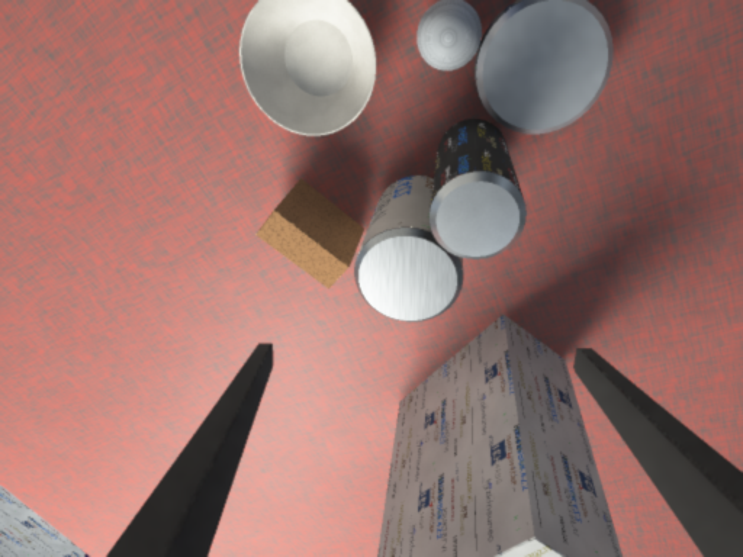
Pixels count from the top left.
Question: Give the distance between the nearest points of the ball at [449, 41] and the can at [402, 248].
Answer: 8cm.

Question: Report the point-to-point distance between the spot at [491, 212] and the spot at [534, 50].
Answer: 12cm.

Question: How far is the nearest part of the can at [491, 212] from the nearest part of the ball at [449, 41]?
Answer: 4cm.

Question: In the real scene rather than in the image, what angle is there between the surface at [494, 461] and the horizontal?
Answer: 90°.

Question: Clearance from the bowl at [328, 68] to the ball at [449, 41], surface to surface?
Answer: 3cm.

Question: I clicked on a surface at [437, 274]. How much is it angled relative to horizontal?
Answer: 0°.

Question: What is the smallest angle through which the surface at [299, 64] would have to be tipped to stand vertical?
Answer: 90°.

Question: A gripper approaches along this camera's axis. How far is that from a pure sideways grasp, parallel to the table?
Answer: 58°.

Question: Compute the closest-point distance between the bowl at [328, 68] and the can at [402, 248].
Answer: 6cm.

